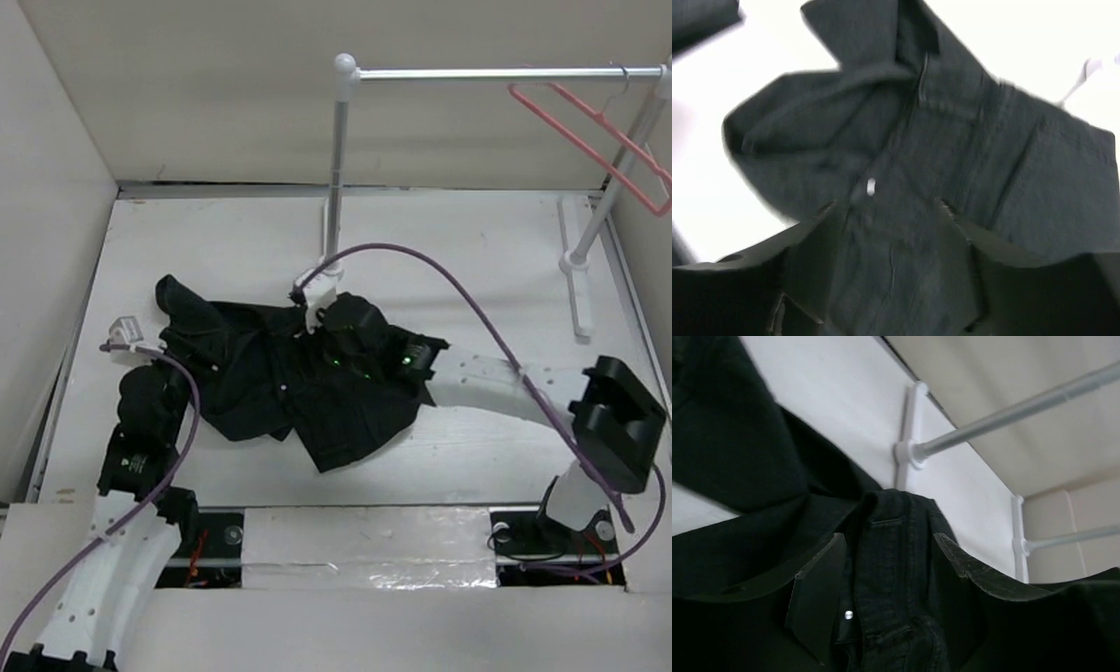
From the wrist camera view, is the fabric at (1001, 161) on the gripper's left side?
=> no
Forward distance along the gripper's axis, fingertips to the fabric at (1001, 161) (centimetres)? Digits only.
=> 7.5
